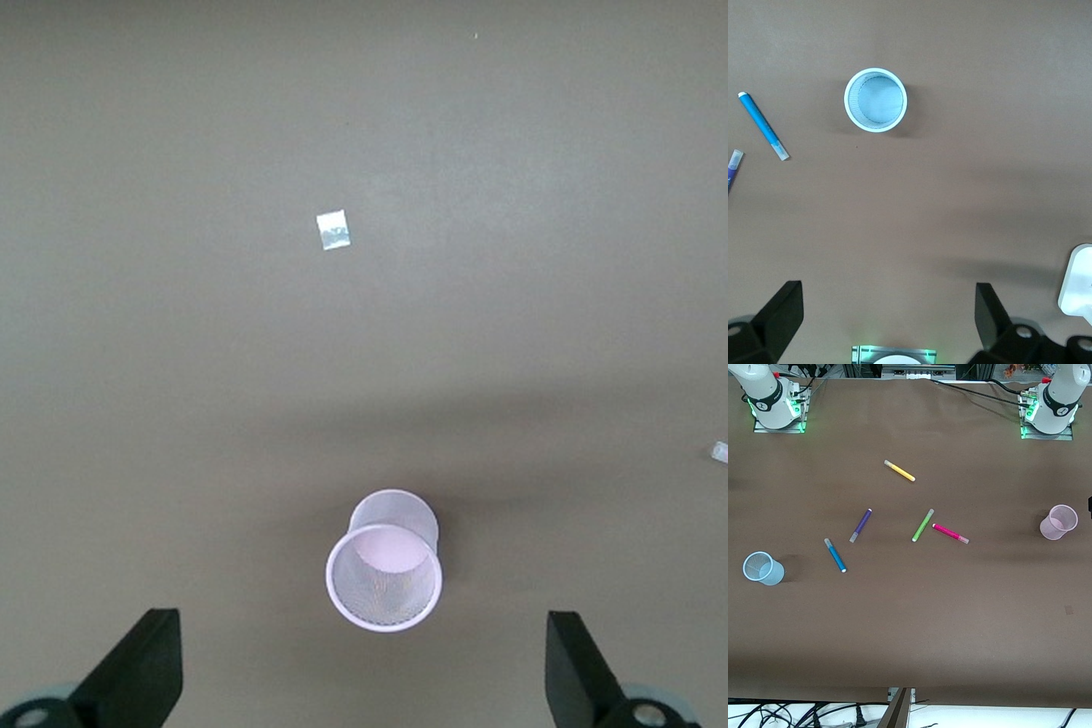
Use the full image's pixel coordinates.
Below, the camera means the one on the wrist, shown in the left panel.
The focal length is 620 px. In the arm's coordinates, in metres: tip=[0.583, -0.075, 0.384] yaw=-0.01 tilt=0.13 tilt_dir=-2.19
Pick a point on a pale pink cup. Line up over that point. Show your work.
Pale pink cup: at (386, 560)
Spot straight below the gripper: (425, 375)
Error right in the picture ≈ -0.039 m
Error up in the picture ≈ -0.170 m
Picture right, in the arm's axes = (cos(yaw), sin(yaw)) = (cos(-0.01), sin(-0.01)) = (1.000, -0.010)
Picture up, in the arm's axes = (-sin(yaw), cos(yaw)) = (0.010, 1.000)
Move = error right × picture right + error up × picture up = -0.039 × (1.000, -0.010) + (-0.170) × (0.010, 1.000) = (-0.041, -0.170) m
New position = tip + move = (0.583, -0.075) + (-0.041, -0.170) = (0.542, -0.245) m
Length of the move = √((-0.041)² + (-0.170)²) = 0.175 m
Already lined up (within 0.02 m)? 0.175 ≥ 0.02, so no
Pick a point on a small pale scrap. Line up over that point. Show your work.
Small pale scrap: at (333, 232)
Spot straight below the gripper: (425, 375)
Error right in the picture ≈ -0.077 m
Error up in the picture ≈ 0.125 m
Picture right, in the arm's axes = (cos(yaw), sin(yaw)) = (cos(-0.01), sin(-0.01)) = (1.000, -0.010)
Picture up, in the arm's axes = (-sin(yaw), cos(yaw)) = (0.010, 1.000)
Move = error right × picture right + error up × picture up = -0.077 × (1.000, -0.010) + 0.125 × (0.010, 1.000) = (-0.076, 0.126) m
New position = tip + move = (0.583, -0.075) + (-0.076, 0.126) = (0.507, 0.051) m
Length of the move = √((-0.076)² + 0.126²) = 0.147 m
Already lined up (within 0.02 m)? 0.147 ≥ 0.02, so no
